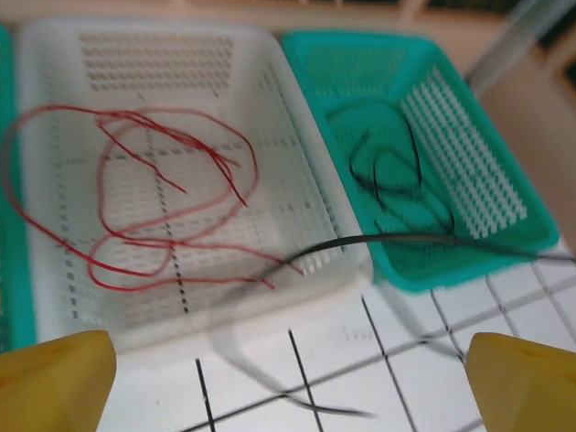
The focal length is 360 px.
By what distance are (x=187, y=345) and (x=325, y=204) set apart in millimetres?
189

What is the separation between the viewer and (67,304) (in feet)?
0.854

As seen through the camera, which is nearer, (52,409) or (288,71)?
(52,409)

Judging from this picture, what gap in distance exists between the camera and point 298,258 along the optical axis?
40.9 cm

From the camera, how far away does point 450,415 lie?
15.67 inches

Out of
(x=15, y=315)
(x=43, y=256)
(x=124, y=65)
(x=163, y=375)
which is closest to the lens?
(x=15, y=315)

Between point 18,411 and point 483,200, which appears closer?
point 18,411

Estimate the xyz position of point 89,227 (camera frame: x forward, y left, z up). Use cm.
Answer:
(35.7, 19.9, -1.1)

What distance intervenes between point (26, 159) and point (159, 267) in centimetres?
15.3

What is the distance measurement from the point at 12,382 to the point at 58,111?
0.356m

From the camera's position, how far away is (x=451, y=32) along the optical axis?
2.043 feet

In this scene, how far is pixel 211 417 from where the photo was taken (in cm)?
33.0

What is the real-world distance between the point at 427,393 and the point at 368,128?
371 mm

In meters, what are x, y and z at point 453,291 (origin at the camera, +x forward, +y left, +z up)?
(0.476, -0.219, -0.100)

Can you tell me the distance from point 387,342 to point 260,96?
333 mm

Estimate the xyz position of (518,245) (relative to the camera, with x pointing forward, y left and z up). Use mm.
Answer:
(435, -278, -36)

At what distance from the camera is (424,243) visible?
49.3 centimetres

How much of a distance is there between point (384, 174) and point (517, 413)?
475 mm

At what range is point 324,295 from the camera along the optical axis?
309 millimetres

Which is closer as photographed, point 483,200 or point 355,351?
point 355,351

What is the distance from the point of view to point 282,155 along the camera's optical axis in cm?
42.6

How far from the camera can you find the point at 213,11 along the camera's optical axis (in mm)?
445

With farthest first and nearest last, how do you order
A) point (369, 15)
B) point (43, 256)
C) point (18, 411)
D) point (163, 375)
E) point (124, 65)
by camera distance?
1. point (369, 15)
2. point (124, 65)
3. point (163, 375)
4. point (43, 256)
5. point (18, 411)
